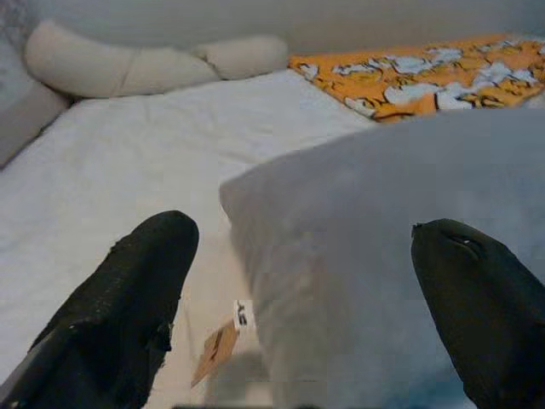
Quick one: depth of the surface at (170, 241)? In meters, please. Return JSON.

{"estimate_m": 0.084}

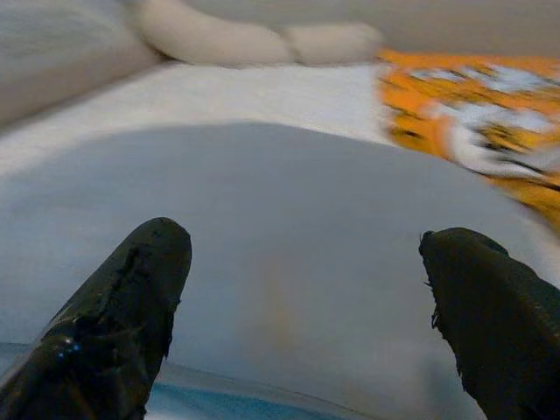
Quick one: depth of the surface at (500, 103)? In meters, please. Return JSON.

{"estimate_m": 0.691}

